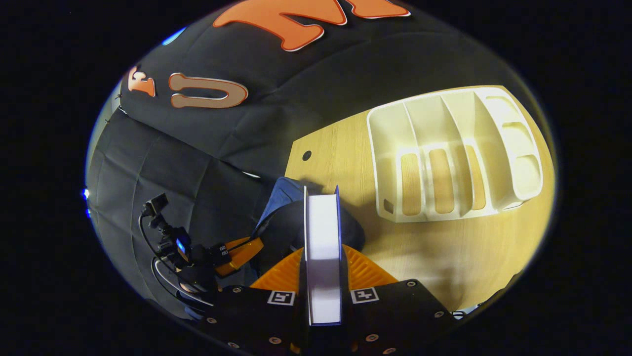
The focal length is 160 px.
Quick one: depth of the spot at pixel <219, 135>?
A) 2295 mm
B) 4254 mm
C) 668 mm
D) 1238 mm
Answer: C
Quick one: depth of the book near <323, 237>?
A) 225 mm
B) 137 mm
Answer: B
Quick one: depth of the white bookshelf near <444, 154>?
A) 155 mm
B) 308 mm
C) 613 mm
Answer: B
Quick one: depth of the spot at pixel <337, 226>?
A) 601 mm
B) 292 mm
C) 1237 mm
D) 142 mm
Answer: D
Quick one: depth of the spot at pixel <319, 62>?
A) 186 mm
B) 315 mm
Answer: B
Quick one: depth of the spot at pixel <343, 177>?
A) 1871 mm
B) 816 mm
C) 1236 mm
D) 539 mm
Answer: D
